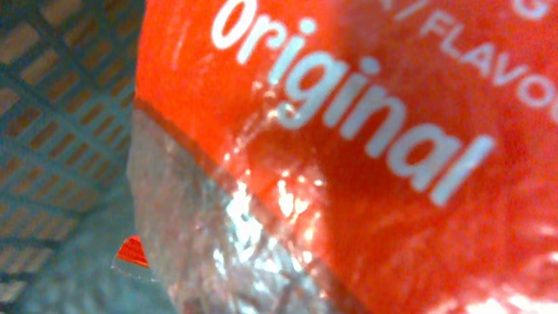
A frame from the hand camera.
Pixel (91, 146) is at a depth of 10.4 inches.
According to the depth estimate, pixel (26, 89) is 7.4 inches from the camera.
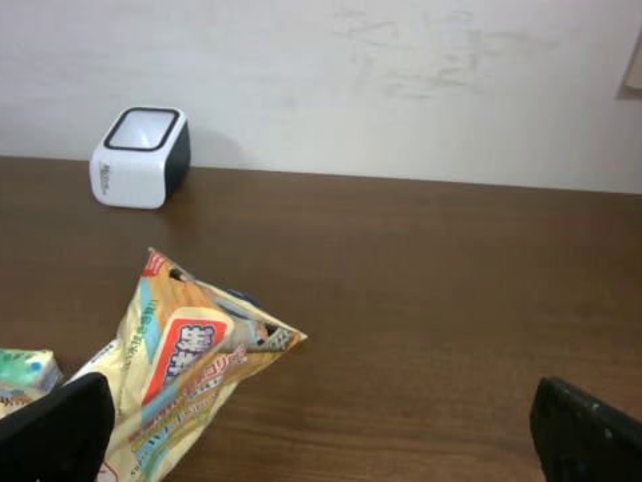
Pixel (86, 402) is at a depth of 3.3 inches.
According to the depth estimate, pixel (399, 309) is 14.7 inches from the camera.
